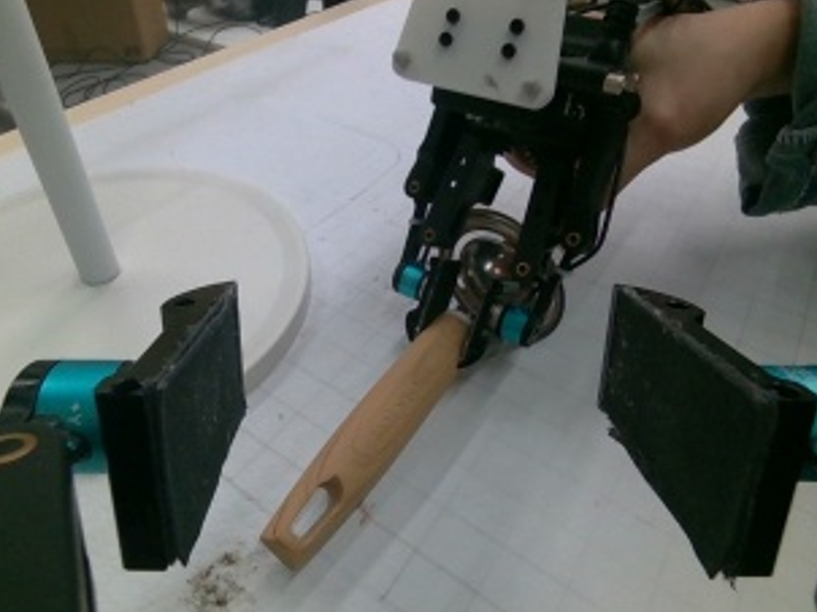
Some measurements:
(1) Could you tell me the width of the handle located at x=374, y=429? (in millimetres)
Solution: 22 mm
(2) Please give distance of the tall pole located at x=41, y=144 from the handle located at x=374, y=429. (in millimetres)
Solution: 175 mm
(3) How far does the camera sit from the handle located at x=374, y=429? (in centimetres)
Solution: 20.8 cm
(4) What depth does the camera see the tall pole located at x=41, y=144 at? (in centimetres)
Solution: 23.7 cm
